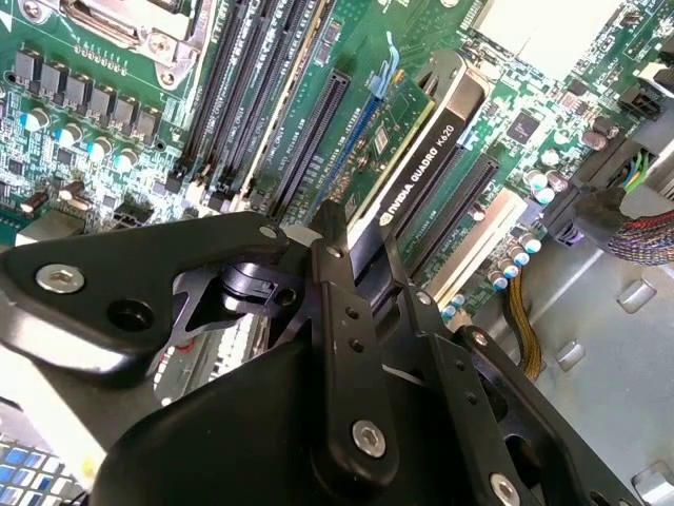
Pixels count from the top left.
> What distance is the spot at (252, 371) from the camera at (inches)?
2.9 in
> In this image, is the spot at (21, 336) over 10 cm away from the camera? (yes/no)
no
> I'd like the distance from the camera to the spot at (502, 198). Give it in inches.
8.0 in
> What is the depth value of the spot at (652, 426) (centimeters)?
14.8 cm
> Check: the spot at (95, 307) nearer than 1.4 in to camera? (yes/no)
no
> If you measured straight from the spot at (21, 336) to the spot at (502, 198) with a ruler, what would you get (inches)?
7.7 in
